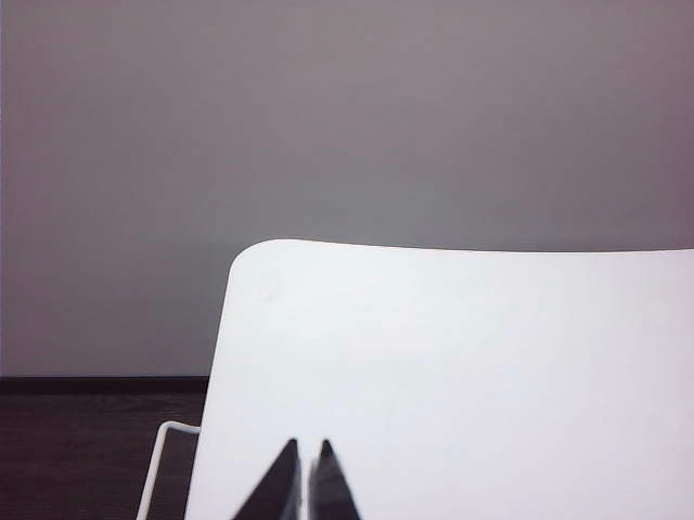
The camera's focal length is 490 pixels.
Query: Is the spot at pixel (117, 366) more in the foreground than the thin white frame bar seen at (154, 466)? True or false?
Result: False
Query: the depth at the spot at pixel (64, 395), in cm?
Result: 116.5
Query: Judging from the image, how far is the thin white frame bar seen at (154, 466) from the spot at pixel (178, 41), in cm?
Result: 54.0
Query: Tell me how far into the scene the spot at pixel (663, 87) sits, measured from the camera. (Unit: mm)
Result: 741
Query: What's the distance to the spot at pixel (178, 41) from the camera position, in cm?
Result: 64.8
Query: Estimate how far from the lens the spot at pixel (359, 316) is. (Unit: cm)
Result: 40.5
